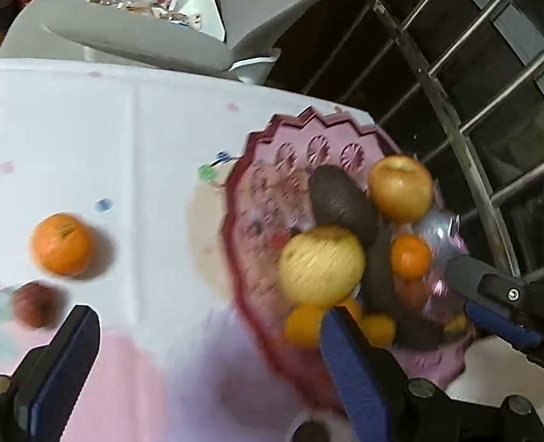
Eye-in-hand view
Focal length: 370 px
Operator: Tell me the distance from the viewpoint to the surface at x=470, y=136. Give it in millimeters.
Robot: 503 millimetres
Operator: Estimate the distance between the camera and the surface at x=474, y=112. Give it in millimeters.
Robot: 483 millimetres
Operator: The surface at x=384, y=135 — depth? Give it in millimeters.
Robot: 365 millimetres
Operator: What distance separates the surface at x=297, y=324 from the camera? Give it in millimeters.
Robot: 253 millimetres
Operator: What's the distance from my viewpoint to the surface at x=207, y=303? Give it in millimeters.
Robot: 281 millimetres
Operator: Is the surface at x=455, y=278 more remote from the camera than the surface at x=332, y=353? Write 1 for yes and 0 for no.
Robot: 1
